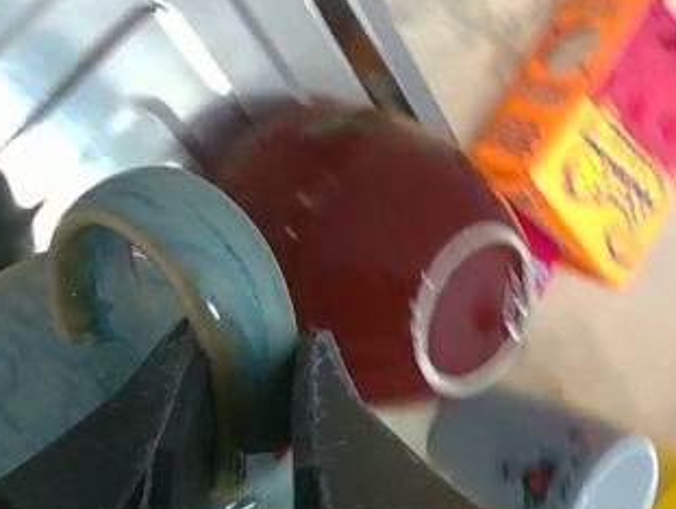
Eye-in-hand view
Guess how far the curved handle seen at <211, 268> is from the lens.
12.4 centimetres
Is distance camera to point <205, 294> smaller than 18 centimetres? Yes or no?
yes
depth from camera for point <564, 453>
36.6 centimetres
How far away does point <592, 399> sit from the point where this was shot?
52.5 centimetres
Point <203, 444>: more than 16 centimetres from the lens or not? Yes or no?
no
